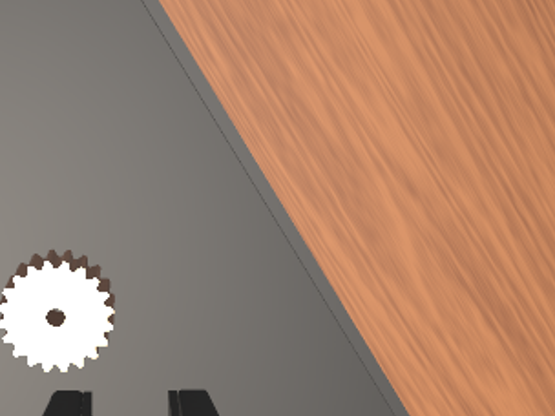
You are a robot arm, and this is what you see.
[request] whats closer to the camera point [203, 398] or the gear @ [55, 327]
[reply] point [203, 398]
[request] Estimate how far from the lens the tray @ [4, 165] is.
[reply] 31.8 cm
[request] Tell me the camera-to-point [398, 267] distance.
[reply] 35.2 cm
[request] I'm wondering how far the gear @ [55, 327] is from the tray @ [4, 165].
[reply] 6.2 cm
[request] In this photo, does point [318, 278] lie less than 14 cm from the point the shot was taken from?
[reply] no
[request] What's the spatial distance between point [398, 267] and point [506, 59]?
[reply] 8.4 cm
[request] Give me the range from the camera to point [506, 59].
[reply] 34.1 cm
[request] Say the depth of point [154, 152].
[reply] 32.6 cm
